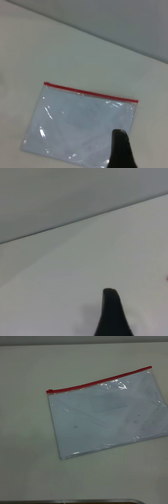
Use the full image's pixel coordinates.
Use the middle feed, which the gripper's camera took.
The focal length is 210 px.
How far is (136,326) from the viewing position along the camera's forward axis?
0.616m

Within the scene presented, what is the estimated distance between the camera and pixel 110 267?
0.680 m

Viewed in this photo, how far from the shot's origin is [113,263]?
68.2 centimetres

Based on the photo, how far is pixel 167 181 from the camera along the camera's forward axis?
2.253 ft

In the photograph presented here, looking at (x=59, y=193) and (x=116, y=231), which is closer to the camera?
(x=59, y=193)

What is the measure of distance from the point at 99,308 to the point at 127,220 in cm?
30.4

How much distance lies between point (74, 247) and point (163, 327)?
354mm

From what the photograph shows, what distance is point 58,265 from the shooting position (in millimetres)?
710

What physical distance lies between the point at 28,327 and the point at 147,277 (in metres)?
0.395

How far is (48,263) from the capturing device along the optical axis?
71.8cm

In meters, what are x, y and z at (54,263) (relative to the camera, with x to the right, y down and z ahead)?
(-0.098, 0.039, 0.714)

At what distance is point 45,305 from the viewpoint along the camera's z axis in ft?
2.215

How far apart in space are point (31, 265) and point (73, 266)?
0.150m

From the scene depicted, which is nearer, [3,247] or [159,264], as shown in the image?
[159,264]

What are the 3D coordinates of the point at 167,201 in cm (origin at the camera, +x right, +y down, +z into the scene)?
(27.1, -16.3, 71.7)

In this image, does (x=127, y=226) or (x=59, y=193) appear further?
(x=127, y=226)

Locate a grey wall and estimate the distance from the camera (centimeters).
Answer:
(66, 196), 61.8 centimeters

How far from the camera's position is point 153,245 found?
680 millimetres
